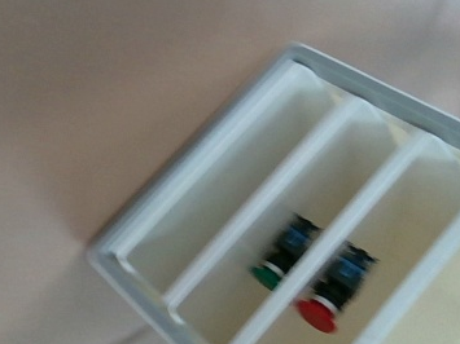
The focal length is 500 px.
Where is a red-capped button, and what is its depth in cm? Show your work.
Position in the image: (318, 312)
Edges: (300, 301), (336, 328)
Span in the image = √((336 - 300)² + (328 - 301)²) = 45 px
True span ≈ 3.8 cm
Depth = focal length · true span / span in the image = 500 · 3.8 / 45 = 42.2 cm
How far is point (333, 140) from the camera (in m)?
0.45
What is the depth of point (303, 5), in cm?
47.0
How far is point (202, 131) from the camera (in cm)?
46.5
